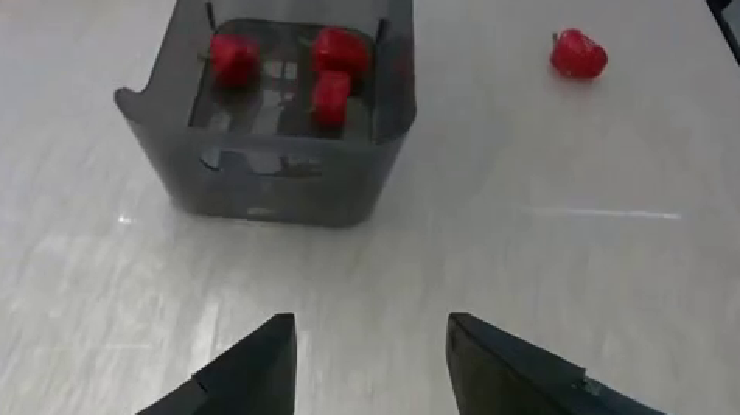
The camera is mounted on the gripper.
Tell me if the tool tip is pointed at the grey basket near [247, 165] with no more than 0.02 m of miss. No.
The red berry near [579, 58] is the target. How far do I shift sideways and vertically to align? Round it. 0.17 m right and 0.07 m up in the end effector's frame.
